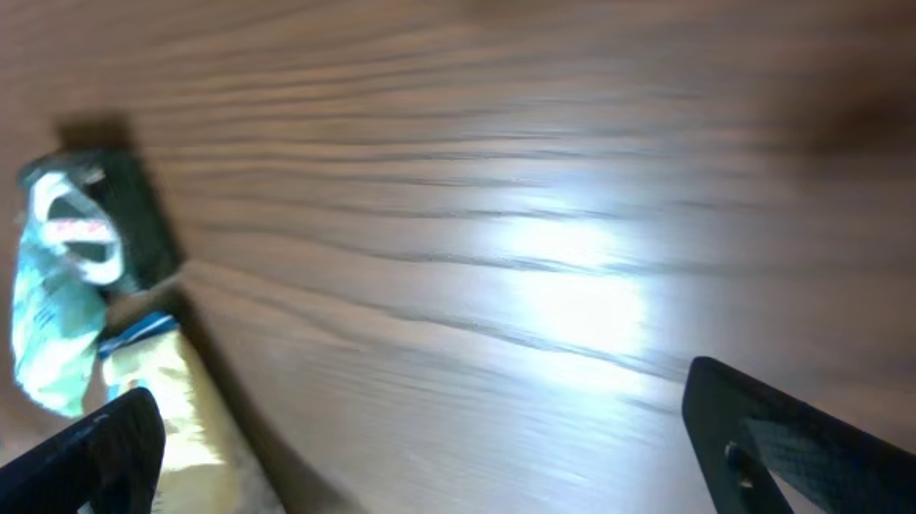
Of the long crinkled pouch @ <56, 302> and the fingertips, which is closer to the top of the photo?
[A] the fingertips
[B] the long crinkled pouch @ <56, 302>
B
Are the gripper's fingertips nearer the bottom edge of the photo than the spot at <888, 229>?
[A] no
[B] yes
B
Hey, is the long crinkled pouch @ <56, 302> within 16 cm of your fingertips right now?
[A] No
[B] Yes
A
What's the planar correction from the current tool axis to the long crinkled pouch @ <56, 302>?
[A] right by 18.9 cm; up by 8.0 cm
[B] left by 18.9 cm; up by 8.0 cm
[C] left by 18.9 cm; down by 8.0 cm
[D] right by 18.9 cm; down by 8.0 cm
C
